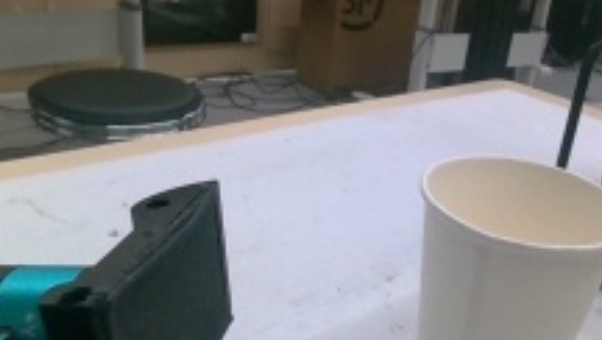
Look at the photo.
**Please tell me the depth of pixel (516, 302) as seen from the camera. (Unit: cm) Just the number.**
18.4

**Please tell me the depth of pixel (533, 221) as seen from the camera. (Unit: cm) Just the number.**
22.8

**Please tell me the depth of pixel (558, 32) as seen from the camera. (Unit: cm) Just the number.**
337.5

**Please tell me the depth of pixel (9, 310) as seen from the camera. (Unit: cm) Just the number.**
8.3

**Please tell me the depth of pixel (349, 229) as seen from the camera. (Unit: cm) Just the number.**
36.3

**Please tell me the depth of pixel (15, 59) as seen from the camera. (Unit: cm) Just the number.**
184.9

